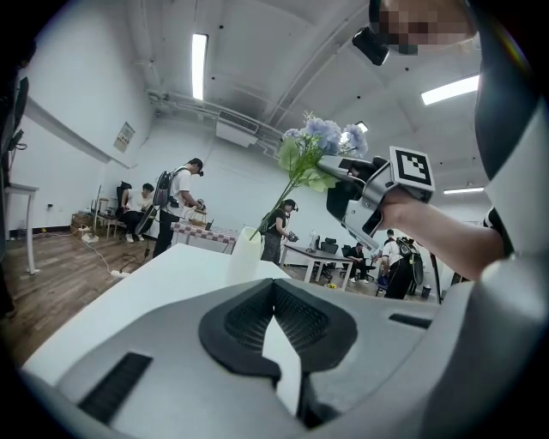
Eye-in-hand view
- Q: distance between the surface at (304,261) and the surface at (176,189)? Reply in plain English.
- approx 12.6 feet
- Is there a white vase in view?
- Yes.
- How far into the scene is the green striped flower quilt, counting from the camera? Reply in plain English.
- I'd need a view that shows the green striped flower quilt, and this one doesn't.
